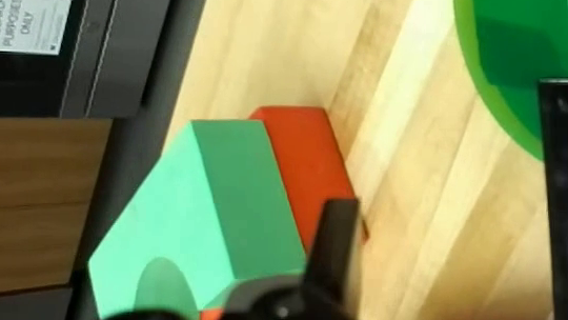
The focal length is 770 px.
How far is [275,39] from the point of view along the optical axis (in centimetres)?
43.1

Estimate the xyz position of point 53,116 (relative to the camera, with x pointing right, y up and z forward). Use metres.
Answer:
(-0.810, 0.159, 2.989)

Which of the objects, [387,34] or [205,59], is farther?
[205,59]

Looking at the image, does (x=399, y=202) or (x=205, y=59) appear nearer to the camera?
(x=399, y=202)

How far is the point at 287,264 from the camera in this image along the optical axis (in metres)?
0.33

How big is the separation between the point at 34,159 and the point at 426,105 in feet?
9.83

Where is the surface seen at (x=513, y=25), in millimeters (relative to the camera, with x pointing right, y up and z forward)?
(72, 43, 236)

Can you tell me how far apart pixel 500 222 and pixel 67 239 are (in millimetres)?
3389

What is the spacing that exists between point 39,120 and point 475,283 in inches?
114.34

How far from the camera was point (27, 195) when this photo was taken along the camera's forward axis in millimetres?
3271

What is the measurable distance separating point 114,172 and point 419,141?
3183 mm

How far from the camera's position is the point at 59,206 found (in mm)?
3379

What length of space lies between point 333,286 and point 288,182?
0.23m

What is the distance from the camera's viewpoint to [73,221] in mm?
3463

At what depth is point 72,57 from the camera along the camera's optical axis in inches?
112.19

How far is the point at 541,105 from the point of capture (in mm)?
190

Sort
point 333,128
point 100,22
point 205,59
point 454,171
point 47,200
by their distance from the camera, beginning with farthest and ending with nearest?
point 47,200, point 100,22, point 205,59, point 333,128, point 454,171

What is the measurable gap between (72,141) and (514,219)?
3021 millimetres

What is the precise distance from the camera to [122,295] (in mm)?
419

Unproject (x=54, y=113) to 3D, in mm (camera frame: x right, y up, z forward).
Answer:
(-804, 170, 2981)

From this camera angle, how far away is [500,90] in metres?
0.23

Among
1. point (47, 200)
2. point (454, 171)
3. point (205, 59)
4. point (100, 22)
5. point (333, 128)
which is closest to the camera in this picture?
point (454, 171)

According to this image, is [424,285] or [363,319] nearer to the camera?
[424,285]
